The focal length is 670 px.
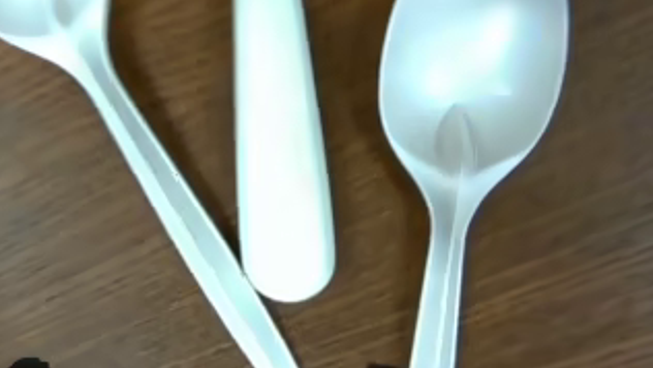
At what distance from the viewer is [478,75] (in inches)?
6.01

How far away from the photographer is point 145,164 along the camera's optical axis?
16.0cm

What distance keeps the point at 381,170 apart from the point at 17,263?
96 mm

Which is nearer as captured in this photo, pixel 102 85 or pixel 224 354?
pixel 102 85

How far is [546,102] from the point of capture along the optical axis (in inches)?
6.06

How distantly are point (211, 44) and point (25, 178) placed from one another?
5.9 centimetres

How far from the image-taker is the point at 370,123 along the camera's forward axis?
0.162 metres

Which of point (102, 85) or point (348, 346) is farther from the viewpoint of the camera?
point (348, 346)

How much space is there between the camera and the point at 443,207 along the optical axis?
163 mm

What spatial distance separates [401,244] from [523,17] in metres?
0.059

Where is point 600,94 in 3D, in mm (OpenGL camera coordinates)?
(60, 21, -162)

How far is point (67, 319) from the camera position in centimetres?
17.1

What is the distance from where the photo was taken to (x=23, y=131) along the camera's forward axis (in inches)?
6.22

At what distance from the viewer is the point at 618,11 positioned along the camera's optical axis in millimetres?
158

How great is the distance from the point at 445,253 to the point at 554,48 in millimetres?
53

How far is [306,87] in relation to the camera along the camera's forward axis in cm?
15.5

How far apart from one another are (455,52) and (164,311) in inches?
3.73

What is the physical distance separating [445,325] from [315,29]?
79 mm

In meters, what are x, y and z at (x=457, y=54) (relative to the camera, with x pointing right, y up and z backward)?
(0.027, 0.028, -0.150)

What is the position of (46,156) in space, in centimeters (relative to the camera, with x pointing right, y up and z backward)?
(-7.0, 0.7, -16.0)
